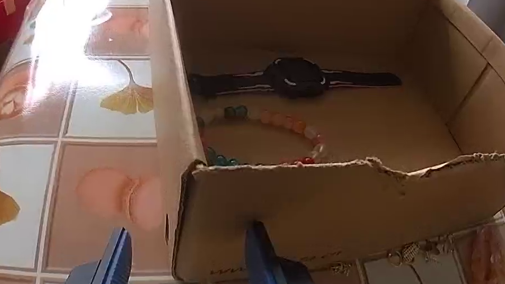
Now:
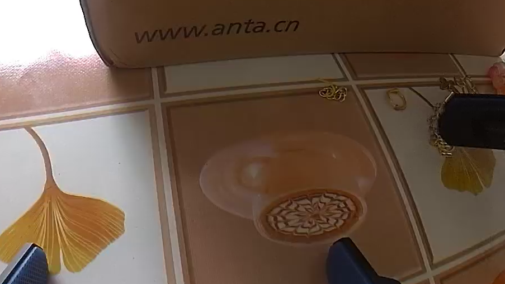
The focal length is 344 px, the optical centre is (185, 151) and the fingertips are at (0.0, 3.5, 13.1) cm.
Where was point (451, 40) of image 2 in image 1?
[450, 224]
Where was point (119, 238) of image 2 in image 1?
out of view
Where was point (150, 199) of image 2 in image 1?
out of view
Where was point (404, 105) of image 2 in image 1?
[399, 262]
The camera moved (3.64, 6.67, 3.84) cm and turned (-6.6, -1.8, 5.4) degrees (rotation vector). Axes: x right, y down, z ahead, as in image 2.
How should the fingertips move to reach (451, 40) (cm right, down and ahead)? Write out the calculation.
In image 1: (450, 224)
Lens distortion: too large to triangulate
Depth ≈ 16.2 cm
Right of the camera ≈ 16.9 cm
Down from the camera ≈ -7.0 cm
From the fingertips = (right, down, depth) - fingertips = (16.9, -7.0, 16.2) - (0.0, 3.5, 13.1) = (16.9, -10.5, 3.1) cm
Between the fingers? no
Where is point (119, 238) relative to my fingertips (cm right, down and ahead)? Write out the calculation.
In image 1: out of view, so can't triangulate
Depth ≈ 11.8 cm
Right of the camera = (x - centre x) × depth / focal length = (119 - 185) × 11.8 / 344 = -2.3 cm
Down from the camera = (y - centre y) × depth / focal length = (238 - 151) × 11.8 / 344 = 3.0 cm
From the fingertips = (right, down, depth) - fingertips = (-2.3, 3.0, 11.8) - (0.0, 3.5, 13.1) = (-2.3, -0.5, -1.3) cm
Between the fingers? maybe
